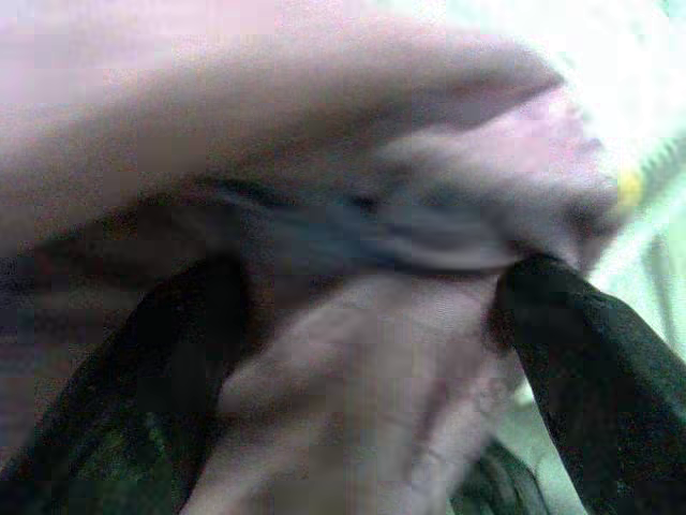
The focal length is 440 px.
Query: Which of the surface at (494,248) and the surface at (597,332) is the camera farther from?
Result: The surface at (494,248)
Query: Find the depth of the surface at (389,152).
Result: About 0.075 meters
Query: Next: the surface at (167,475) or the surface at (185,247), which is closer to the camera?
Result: The surface at (167,475)
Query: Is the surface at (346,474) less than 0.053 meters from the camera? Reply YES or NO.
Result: NO
